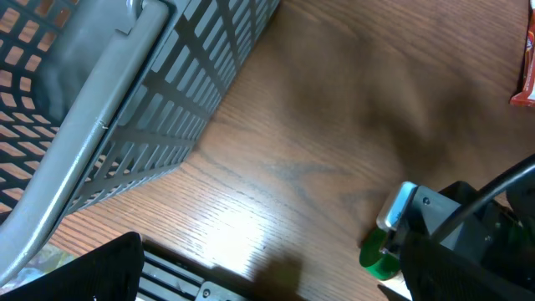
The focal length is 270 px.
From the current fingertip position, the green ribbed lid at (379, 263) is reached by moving 5.0 inches right, 7.0 inches down and 5.9 inches forward.
